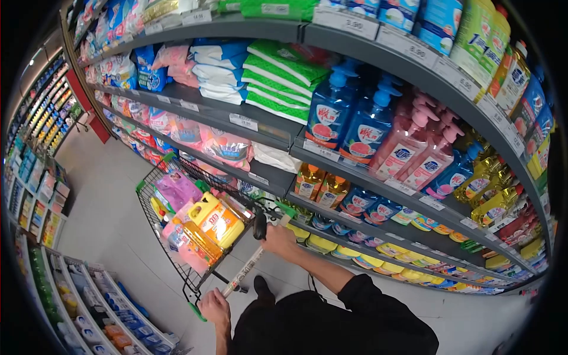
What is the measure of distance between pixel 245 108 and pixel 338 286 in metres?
0.621

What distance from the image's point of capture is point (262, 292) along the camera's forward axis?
1192 mm

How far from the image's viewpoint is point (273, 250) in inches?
19.56

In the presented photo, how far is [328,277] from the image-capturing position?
0.418 m

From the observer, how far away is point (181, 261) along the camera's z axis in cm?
66.0

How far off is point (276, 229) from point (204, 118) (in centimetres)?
44.0

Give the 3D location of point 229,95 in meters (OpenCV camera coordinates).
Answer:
(-0.191, -0.273, 0.569)

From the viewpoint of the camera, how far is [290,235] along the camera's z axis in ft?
1.748

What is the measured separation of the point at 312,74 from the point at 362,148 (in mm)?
225

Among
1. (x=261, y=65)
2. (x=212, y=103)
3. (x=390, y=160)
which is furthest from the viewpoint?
(x=212, y=103)

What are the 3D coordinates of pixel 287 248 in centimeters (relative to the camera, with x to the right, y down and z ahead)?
(0.7, 21.1, 49.2)

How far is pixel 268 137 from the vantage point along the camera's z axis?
517 mm

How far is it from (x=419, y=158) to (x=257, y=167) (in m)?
0.674

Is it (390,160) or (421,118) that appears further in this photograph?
(390,160)

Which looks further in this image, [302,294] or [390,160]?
[302,294]

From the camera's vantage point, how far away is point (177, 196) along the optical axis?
0.837 metres

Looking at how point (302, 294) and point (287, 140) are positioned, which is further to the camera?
point (302, 294)

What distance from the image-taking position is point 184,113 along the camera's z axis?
0.597 m

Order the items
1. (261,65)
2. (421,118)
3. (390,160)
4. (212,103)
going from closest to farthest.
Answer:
(421,118) < (390,160) < (261,65) < (212,103)

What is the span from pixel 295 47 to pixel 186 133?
62.5cm

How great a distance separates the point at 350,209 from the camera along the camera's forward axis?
68.9 centimetres

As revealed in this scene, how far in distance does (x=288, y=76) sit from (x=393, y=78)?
10.61 inches

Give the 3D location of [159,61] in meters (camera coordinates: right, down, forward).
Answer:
(-0.538, -0.483, 0.523)
